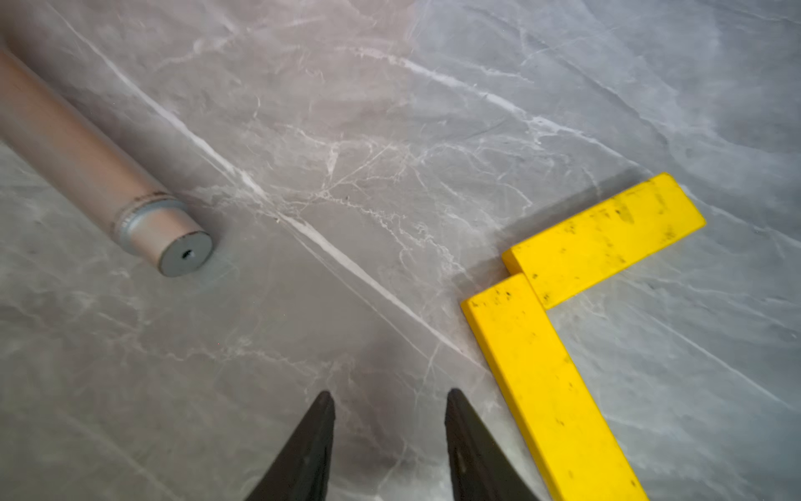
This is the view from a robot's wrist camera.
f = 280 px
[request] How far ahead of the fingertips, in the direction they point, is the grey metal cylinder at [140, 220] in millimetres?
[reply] 53
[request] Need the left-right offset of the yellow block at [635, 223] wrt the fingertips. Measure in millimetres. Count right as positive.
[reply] 115
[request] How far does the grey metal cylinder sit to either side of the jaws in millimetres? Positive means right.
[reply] -111
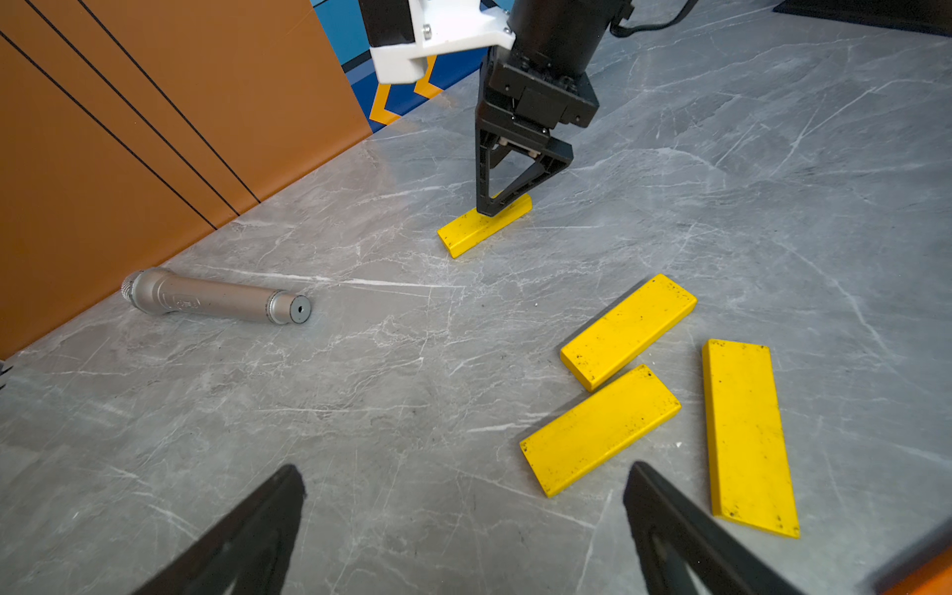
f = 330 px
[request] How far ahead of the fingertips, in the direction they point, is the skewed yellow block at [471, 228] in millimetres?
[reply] 239
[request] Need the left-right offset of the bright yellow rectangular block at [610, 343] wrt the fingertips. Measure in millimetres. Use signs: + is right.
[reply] 95
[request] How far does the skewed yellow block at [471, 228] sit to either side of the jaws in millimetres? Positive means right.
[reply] 5
